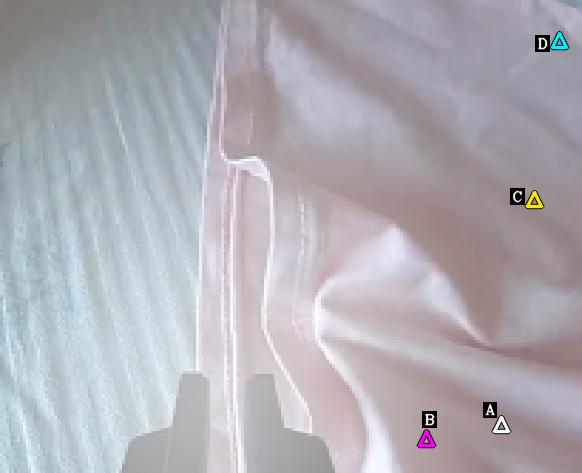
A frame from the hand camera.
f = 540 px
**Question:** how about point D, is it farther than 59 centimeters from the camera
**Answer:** no

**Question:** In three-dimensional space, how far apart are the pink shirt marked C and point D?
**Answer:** ~12.8 centimeters

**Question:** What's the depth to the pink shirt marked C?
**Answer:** ~20.0 centimeters

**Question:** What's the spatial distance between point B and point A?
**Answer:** ~2.7 centimeters

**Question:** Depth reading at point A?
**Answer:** ~15.1 centimeters

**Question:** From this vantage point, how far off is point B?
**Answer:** ~14.3 centimeters

